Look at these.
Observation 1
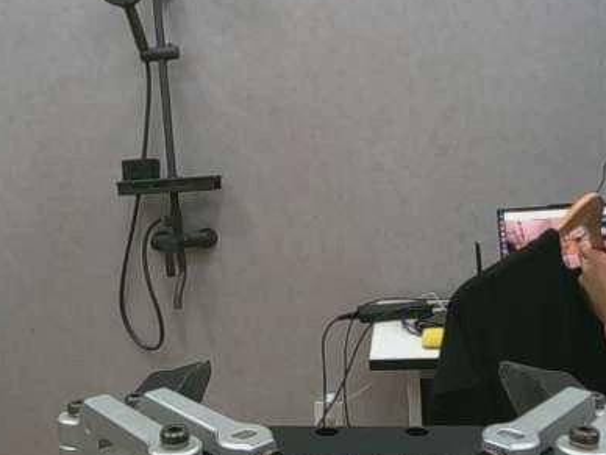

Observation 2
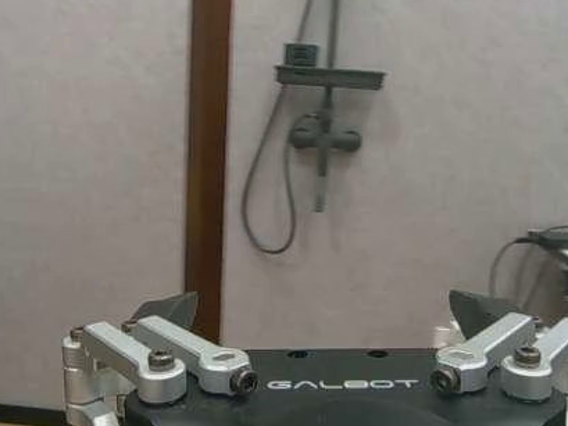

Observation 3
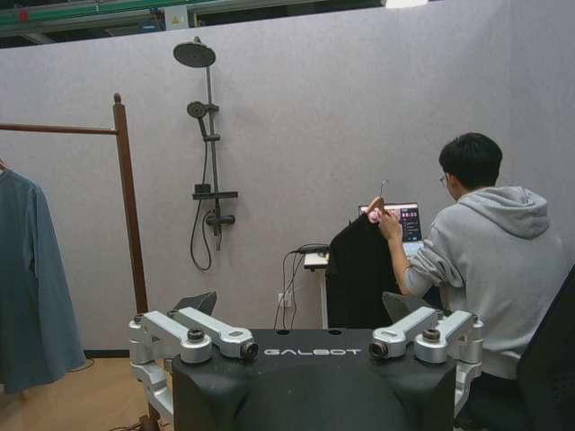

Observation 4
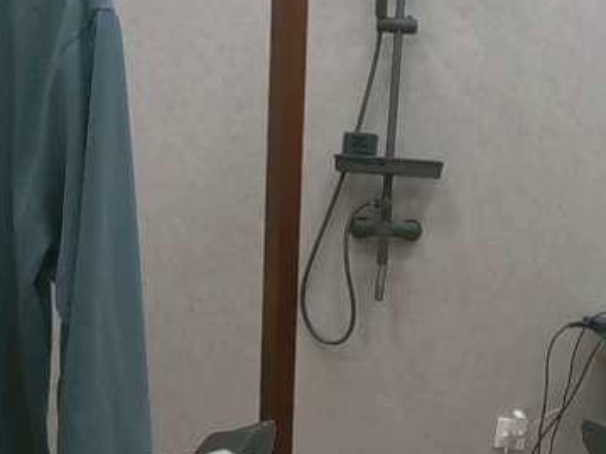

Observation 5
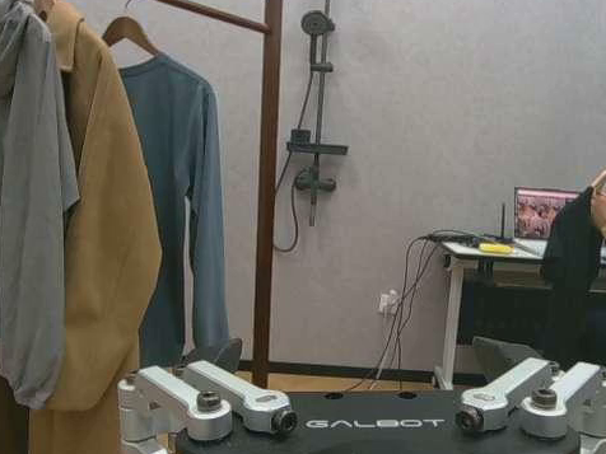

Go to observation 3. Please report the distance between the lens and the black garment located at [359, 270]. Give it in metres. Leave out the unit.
1.34
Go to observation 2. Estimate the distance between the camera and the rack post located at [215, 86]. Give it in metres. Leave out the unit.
0.63
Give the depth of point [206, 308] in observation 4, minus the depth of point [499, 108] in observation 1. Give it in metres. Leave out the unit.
0.27
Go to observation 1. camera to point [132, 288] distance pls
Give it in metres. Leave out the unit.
1.89
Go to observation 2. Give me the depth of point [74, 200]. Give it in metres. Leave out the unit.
1.62
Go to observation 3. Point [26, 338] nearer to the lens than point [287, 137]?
Yes.
